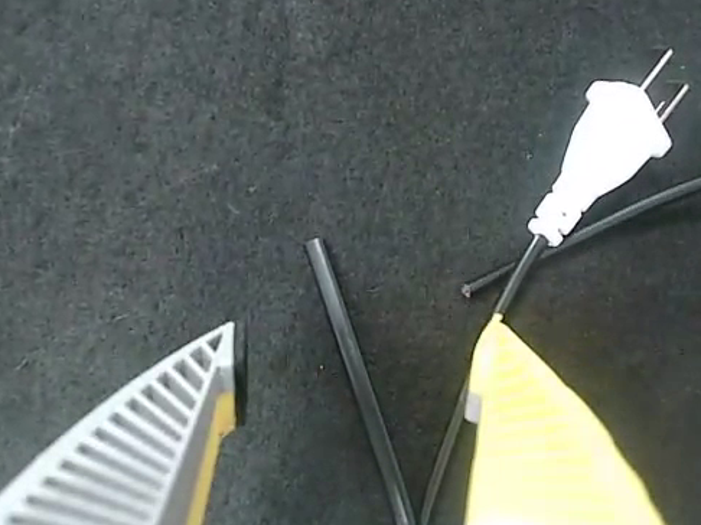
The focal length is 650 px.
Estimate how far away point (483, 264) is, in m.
0.17
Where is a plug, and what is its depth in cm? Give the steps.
Position in the image: (610, 142)
Endpoints: (571, 131), (645, 163)
Size in the image = √((645 - 571)² + (163 - 131)²) = 81 px
Actual size ≈ 2.0 cm
Distance = focal length · actual size / size in the image = 650 · 2.0 / 81 = 16.0 cm
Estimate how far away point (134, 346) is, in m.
0.16
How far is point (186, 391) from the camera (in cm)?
10.7
